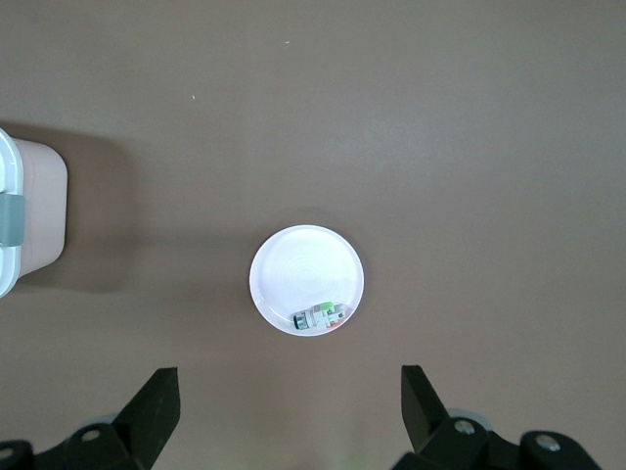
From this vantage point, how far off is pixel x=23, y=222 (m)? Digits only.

0.481

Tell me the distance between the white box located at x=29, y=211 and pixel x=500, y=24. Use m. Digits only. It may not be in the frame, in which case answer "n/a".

0.729

